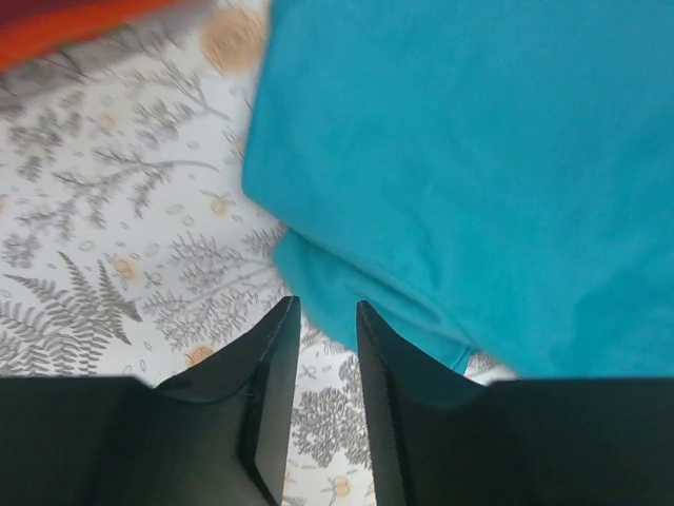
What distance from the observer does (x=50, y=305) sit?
28.3 cm

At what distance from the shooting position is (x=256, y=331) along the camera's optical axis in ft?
0.352

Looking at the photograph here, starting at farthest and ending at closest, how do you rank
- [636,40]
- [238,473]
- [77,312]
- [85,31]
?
[77,312] → [636,40] → [85,31] → [238,473]

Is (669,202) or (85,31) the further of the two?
(669,202)

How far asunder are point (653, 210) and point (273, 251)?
0.796 feet

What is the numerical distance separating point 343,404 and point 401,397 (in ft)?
0.777

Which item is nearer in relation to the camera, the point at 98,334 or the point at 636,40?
the point at 636,40

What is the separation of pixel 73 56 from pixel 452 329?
0.291 m

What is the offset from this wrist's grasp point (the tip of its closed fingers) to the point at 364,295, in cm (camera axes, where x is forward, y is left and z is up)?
(11.6, -2.5, -0.7)

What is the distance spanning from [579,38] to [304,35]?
164 millimetres

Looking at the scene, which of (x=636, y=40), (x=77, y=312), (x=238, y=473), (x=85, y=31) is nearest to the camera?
(x=238, y=473)

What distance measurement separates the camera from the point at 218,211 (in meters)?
0.270

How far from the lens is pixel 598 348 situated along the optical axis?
0.271 metres

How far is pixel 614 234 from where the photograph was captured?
0.260 metres

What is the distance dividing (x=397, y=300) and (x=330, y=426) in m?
0.106

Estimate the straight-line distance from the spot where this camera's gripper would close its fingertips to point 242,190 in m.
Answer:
0.126

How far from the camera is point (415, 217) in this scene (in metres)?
0.262

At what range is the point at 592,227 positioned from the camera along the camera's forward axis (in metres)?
0.260

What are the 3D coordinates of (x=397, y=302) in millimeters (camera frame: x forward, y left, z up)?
(254, -42, -28)

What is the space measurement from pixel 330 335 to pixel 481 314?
0.098 m

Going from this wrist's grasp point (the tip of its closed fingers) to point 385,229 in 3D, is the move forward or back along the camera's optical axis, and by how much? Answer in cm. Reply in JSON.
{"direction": "forward", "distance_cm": 11.2}

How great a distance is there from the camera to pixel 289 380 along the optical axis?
0.399 ft

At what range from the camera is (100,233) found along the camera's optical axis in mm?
274

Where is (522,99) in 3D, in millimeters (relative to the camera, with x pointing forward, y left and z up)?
(250, -119, 96)

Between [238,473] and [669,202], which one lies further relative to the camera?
[669,202]

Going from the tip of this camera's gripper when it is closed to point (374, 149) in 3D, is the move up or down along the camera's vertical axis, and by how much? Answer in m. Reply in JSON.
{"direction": "up", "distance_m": 0.085}

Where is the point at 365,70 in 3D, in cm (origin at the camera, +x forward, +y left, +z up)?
(25.0, -2.3, 11.3)
